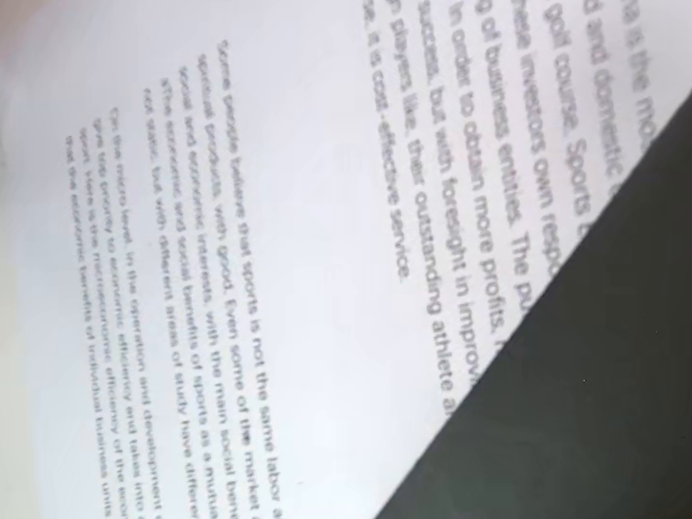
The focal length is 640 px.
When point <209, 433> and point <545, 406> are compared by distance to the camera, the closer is point <545, 406>.
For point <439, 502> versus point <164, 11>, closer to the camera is point <439, 502>.
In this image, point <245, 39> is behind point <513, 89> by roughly 4.0 cm.
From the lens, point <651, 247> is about 8.8 cm away.
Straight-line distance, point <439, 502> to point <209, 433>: 5.9 cm.
